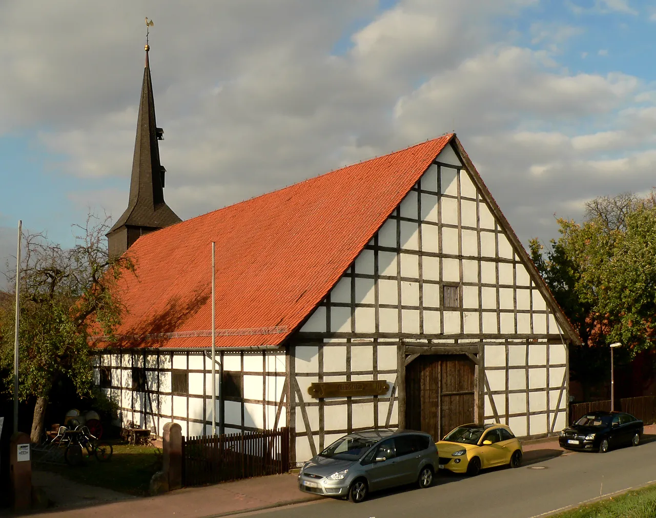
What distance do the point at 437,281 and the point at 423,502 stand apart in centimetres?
984

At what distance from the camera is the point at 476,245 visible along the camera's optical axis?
26.1 metres

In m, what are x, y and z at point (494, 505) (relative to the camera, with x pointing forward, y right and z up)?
(15.90, 3.91, -5.80)

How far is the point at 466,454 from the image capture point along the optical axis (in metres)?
20.0

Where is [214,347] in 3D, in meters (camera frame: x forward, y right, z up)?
(21.27, -3.56, -2.80)

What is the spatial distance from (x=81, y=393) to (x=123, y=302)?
9095mm

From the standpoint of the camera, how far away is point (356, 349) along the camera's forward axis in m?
22.0

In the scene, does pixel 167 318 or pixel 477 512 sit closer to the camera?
pixel 477 512

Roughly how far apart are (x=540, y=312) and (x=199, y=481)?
16.1 m

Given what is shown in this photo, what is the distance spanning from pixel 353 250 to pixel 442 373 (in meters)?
6.26

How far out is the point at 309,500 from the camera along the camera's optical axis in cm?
1706

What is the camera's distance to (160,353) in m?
26.3

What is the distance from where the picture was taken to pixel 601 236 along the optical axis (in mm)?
34781

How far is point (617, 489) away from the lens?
17.6 m

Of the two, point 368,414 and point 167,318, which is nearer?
point 368,414

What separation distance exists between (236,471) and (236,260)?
10.6m

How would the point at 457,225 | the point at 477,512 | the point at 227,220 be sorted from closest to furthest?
1. the point at 477,512
2. the point at 457,225
3. the point at 227,220

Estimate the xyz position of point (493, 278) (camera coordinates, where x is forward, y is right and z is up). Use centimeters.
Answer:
(2650, 650, -75)

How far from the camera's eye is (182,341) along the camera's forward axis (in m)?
24.3

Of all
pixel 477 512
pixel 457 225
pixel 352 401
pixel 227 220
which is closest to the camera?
pixel 477 512

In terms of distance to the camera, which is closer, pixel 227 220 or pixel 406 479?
pixel 406 479

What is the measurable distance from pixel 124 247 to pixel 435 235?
23.8 meters

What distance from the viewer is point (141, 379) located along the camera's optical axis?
27875 mm
